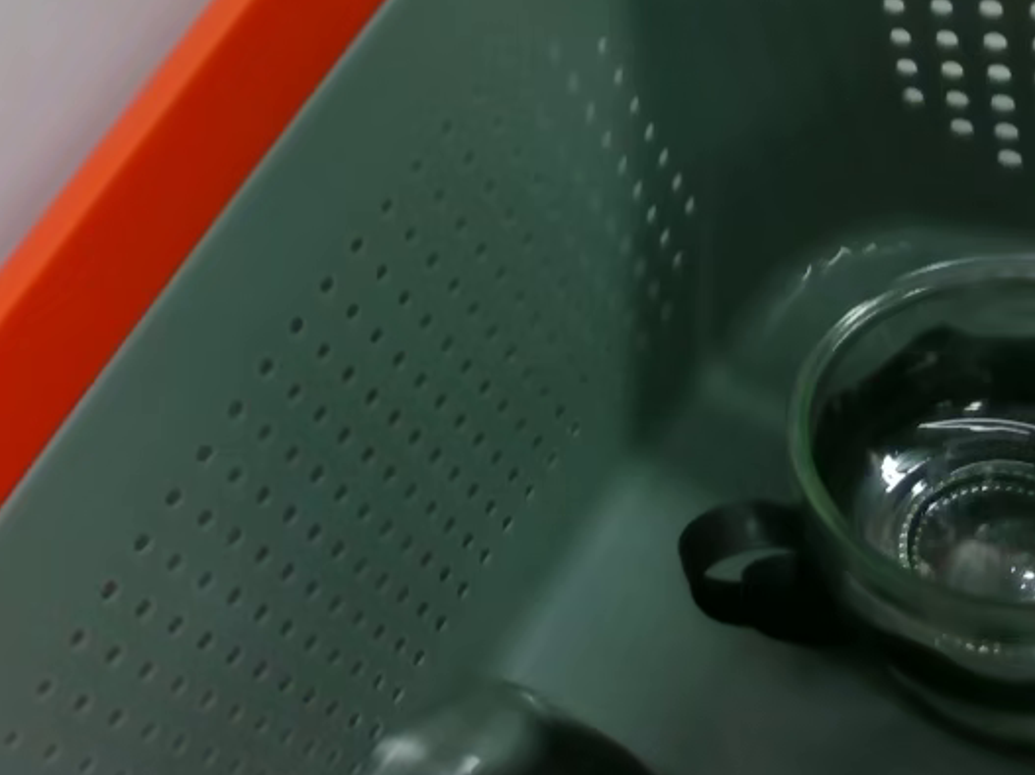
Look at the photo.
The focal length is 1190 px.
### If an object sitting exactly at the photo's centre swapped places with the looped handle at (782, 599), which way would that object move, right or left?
Right.

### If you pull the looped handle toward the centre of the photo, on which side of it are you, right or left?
Left.

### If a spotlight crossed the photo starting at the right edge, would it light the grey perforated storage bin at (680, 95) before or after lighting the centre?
Before.

